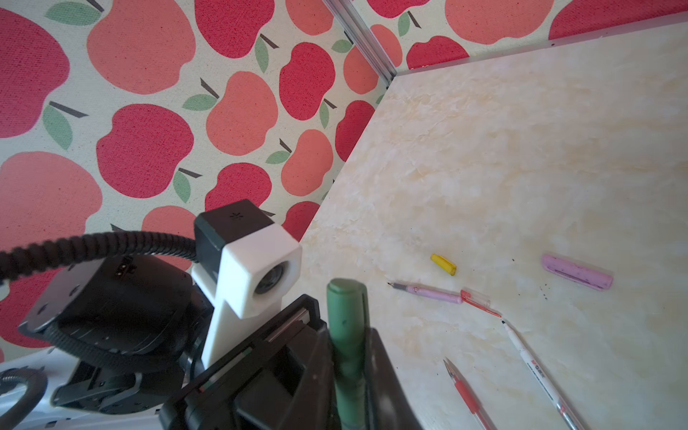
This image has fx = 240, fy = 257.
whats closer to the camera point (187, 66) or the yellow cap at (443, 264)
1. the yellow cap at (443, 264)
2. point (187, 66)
1.
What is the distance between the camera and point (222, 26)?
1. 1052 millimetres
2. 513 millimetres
2.
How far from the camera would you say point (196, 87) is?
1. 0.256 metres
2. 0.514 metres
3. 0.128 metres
2.
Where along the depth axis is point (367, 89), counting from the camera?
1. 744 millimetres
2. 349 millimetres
1.
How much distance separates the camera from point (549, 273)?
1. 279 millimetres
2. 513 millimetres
1.
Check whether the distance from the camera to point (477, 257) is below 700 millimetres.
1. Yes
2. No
1.
